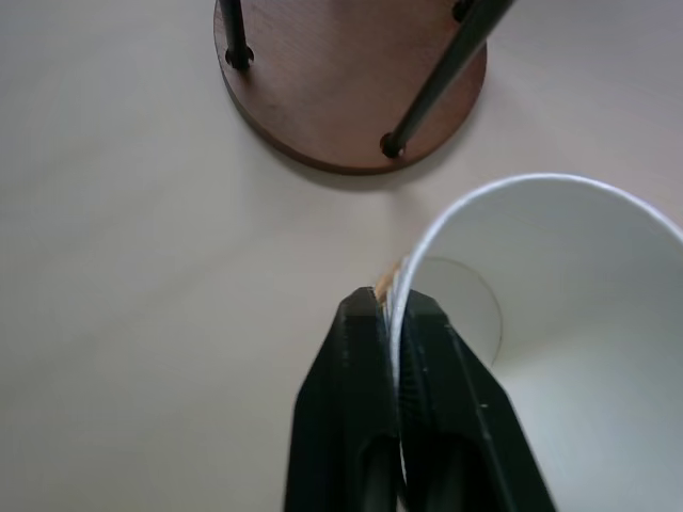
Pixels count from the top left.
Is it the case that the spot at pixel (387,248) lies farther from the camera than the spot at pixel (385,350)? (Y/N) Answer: Y
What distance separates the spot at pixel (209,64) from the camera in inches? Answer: 6.5 inches
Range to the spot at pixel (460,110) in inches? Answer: 6.8 inches
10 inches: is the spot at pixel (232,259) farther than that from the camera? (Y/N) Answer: N
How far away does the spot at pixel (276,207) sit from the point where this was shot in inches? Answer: 6.4 inches
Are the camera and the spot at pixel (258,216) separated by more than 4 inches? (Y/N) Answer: Y
